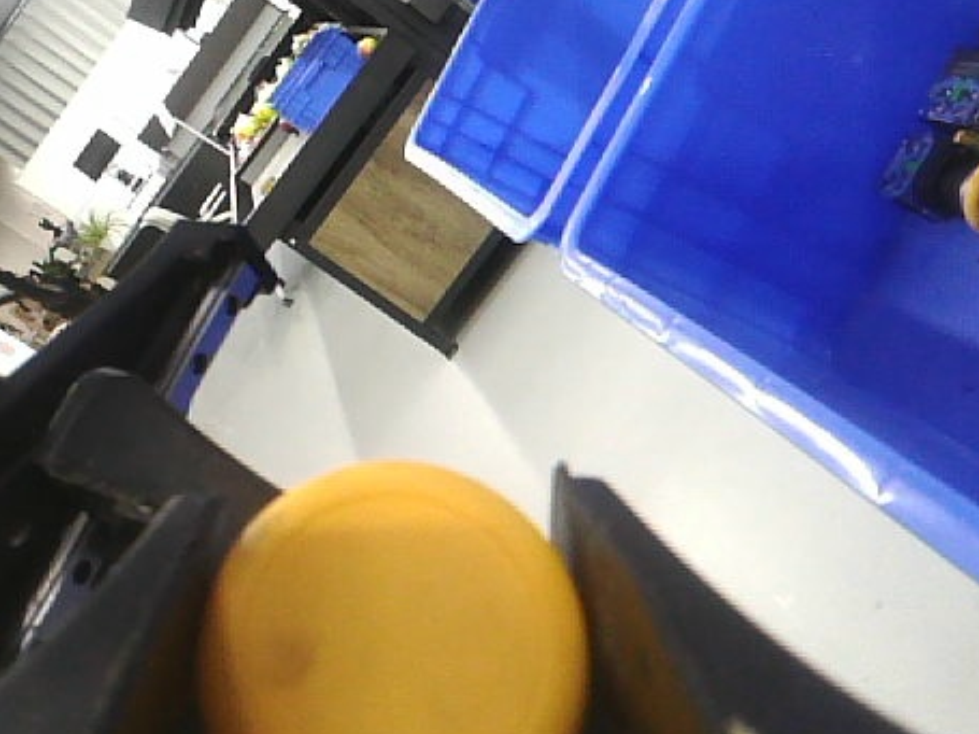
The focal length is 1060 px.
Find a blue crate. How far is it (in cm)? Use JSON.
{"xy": [732, 224], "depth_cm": 54.7}
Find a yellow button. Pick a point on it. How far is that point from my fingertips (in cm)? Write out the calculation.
Where the fingertips would meet: at (397, 565), depth ~ 11.7 cm
Yellow button: at (392, 664), depth ~ 9.9 cm
Ahead = object depth - fingertip depth = 9.9 - 11.7 = -1.8 cm
Right of the fingertips ~ -0.1 cm
Down from the fingertips ~ 0.4 cm
Total distance = sqrt(ahead**2 + right**2 + down**2) = sqrt((-1.8)**2 + (-0.1)**2 + 0.4**2) = 1.8 cm
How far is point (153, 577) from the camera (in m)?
0.09
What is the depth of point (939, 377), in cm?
49.6
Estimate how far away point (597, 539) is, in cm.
9.7
